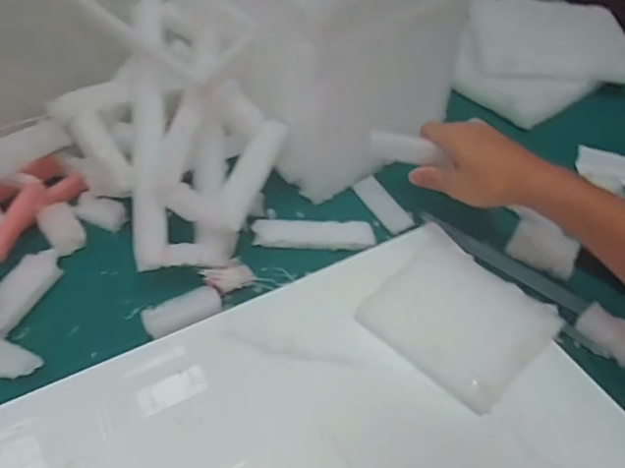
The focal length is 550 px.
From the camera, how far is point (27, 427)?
1.329ft

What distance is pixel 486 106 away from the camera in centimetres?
70.3

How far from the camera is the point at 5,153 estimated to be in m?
0.516

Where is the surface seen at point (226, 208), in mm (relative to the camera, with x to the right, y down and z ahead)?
(-74, -22, 473)

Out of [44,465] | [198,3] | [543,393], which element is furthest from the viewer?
[198,3]

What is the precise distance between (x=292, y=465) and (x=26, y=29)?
1.581ft

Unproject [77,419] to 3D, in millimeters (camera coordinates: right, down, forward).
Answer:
(-176, 138, 410)

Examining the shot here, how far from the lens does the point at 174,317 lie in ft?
1.556

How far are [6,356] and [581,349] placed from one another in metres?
0.468

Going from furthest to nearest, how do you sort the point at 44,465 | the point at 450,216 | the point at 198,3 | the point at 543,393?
the point at 450,216 → the point at 198,3 → the point at 543,393 → the point at 44,465

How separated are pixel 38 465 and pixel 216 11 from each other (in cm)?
39.1

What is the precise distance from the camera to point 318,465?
15.55 inches

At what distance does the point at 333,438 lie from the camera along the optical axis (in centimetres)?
40.9

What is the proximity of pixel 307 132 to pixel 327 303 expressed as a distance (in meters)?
0.169

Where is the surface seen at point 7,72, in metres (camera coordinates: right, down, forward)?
(-0.311, -0.165, 0.559)

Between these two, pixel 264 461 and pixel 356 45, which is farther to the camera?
pixel 356 45

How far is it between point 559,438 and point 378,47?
0.369 metres

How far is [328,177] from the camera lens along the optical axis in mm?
581

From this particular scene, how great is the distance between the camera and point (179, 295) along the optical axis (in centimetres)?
48.5

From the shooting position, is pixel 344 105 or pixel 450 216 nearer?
pixel 344 105

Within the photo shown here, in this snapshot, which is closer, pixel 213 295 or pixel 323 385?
pixel 323 385

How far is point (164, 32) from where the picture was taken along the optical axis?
49.4cm

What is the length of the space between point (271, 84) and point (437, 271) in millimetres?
228
